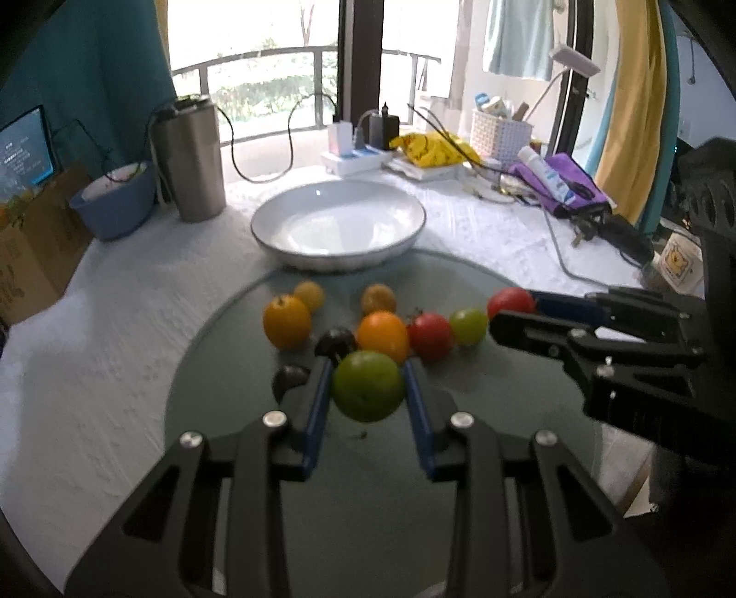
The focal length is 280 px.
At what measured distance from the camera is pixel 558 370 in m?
0.175

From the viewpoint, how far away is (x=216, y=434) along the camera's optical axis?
139mm

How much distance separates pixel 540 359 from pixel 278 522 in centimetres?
20.6

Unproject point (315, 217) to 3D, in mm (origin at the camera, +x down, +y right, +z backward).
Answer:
(-91, -57, -311)

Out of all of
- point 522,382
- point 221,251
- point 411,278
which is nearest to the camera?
point 522,382

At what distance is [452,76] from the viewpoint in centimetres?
154.9

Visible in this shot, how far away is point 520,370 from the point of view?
0.582 ft

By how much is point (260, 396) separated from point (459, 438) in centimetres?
13.1

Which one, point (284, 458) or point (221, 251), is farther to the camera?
point (221, 251)

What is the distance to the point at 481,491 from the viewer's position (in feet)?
0.163

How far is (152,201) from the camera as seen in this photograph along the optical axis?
0.321 m

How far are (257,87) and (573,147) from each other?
70.73 inches

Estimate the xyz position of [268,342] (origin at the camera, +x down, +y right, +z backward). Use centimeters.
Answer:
(3.3, -7.0, -19.2)

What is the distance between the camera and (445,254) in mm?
274

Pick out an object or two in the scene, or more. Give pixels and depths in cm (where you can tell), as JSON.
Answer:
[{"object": "blue bowl", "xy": [115, 203]}, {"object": "empty white bowl", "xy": [338, 223], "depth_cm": 30.2}, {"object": "green tomato", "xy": [368, 387], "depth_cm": 10.8}, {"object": "power strip", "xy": [357, 157], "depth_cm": 42.6}, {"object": "steel tumbler", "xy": [190, 159], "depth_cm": 26.2}, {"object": "round glass mat", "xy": [376, 491]}]

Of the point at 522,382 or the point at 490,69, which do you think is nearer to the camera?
the point at 522,382

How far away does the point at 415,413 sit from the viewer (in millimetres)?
90

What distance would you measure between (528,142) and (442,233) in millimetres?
351
